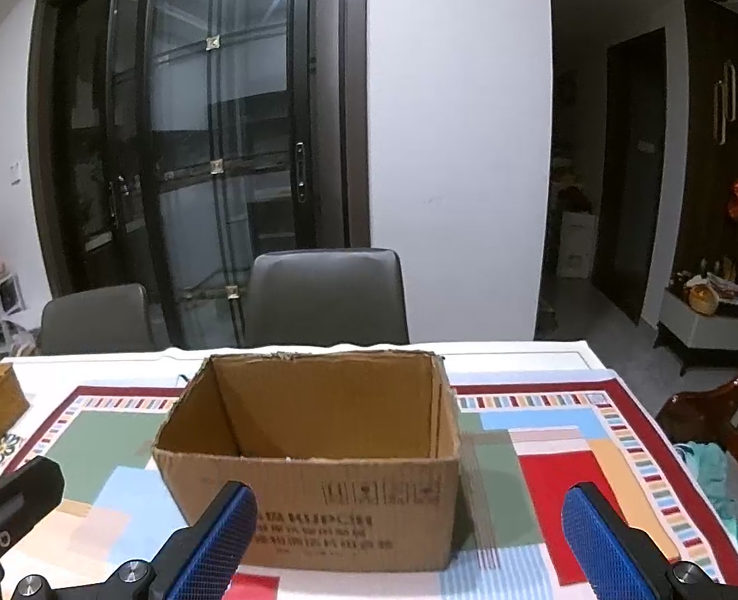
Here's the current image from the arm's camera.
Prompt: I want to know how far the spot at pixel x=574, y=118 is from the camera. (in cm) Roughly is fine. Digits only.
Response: 316

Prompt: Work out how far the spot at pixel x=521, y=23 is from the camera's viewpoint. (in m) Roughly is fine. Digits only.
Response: 1.07

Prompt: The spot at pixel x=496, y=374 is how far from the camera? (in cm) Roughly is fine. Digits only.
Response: 63

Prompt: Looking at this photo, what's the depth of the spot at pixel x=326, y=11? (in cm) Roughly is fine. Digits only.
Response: 122

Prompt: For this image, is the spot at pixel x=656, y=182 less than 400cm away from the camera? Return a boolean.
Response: True

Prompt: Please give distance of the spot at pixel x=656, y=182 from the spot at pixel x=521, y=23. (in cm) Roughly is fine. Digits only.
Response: 175

